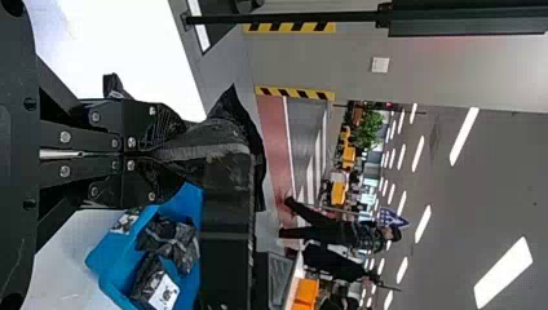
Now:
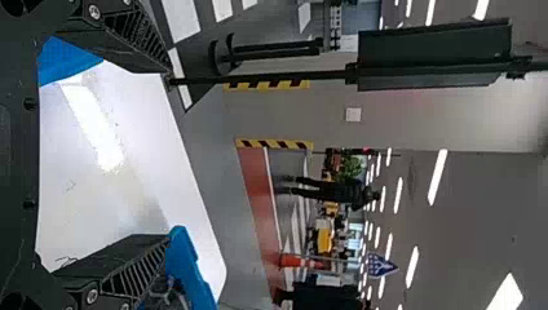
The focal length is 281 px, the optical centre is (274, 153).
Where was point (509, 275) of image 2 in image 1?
[522, 239]
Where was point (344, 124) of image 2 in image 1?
[369, 75]
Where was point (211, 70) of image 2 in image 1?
[230, 7]
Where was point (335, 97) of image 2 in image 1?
[362, 44]
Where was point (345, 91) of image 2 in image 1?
[374, 36]
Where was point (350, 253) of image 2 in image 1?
[363, 207]
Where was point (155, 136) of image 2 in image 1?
[164, 70]
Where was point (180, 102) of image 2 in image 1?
[197, 44]
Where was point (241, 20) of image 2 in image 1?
out of view
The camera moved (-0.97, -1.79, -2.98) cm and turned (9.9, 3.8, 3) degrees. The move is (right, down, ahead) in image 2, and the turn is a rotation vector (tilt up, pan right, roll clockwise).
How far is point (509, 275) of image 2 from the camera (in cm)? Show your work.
Match in image 1: (522, 239)
Lens distortion: small
With the camera's turn undone = (522, 239) rotated by (-9.9, -3.8, -3) degrees = (510, 276)
Shift in x = 510 − 509 = 1 px, too small to triangulate
Depth by eye ≈ 263.5 cm
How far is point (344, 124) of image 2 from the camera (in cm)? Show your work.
Match in image 1: (369, 75)
Lens distortion: small
With the camera's turn undone = (369, 75) rotated by (-9.9, -3.8, -3) degrees = (343, 122)
Shift in y = 122 − 124 = -2 px, too small to triangulate
Depth by eye ≈ 249.0 cm
